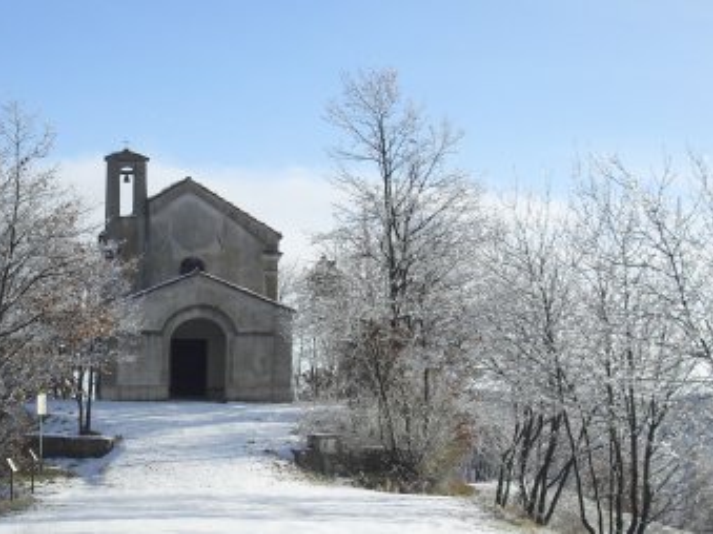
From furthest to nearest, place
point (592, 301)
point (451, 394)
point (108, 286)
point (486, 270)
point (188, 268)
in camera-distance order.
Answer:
point (188, 268) > point (108, 286) > point (451, 394) > point (486, 270) > point (592, 301)

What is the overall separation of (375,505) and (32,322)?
256 inches

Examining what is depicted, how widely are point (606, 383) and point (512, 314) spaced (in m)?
3.29

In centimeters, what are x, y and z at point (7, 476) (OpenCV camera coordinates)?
(-702, 423, 2169)

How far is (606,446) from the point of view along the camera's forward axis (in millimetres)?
18424

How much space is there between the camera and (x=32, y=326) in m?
18.9

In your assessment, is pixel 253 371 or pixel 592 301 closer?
pixel 592 301

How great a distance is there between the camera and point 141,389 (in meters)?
33.9

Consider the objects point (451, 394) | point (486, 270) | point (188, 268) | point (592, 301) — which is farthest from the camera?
point (188, 268)

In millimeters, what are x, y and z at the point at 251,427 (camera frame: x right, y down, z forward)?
(-2790, 4278, 29245)

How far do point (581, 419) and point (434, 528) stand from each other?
3006 mm

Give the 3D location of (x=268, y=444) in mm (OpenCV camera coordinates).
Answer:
(-2179, 4391, 27222)

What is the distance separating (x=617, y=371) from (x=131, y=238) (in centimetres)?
2655

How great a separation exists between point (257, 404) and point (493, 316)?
55.6 feet

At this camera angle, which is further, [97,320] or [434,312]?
[434,312]

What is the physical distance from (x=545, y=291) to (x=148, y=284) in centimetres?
2349

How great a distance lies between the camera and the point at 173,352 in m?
37.3

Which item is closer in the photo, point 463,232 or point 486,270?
point 486,270

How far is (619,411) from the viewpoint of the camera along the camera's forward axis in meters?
15.5

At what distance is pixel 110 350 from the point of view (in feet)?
106

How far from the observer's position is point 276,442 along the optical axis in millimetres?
27463

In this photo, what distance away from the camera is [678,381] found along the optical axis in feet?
47.5

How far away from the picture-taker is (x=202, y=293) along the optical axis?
3446cm
